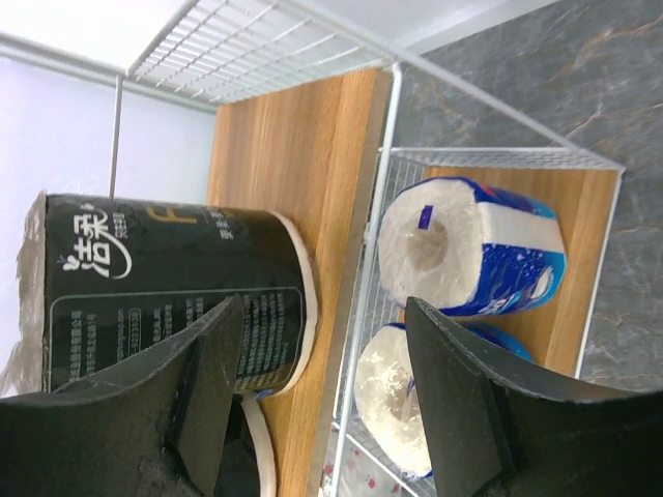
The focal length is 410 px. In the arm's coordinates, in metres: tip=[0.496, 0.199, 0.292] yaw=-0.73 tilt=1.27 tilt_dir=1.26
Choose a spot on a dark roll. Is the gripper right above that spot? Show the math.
Dark roll: pixel (176, 290)
Where the gripper would land: (607, 316)
Gap right in the image ≈ -0.033 m
Gap up in the image ≈ 0.005 m
Image right, in the arm's axes = (cos(yaw), sin(yaw)) = (cos(-0.73), sin(-0.73)) = (0.745, -0.667)
Image up, in the arm's axes = (-sin(yaw), cos(yaw)) = (0.667, 0.745)
Move = gap right × image right + gap up × image up = -0.033 × (0.745, -0.667) + 0.005 × (0.667, 0.745) = (-0.021, 0.026) m
Goal = tip + move = (0.496, 0.199) + (-0.021, 0.026) = (0.475, 0.225) m
Distance to move = √((-0.021)² + 0.026²) = 0.033 m
Lined up (within 0.02 m)? 0.033 ≥ 0.02, so no
